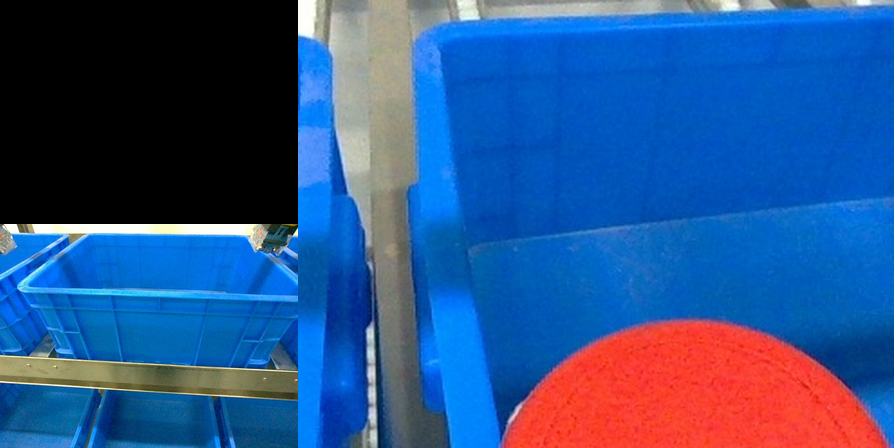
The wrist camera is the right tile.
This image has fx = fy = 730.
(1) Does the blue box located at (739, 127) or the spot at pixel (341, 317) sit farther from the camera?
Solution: the blue box located at (739, 127)
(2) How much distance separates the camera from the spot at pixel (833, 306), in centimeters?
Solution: ~48.6 cm
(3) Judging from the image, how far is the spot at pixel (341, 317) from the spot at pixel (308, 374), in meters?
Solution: ~0.039 m
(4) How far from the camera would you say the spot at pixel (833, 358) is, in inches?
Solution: ~17.9 in
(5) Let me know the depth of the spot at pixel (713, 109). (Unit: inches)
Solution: ~18.2 in
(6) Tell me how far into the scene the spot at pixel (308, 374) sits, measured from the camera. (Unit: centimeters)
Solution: ~23.0 cm
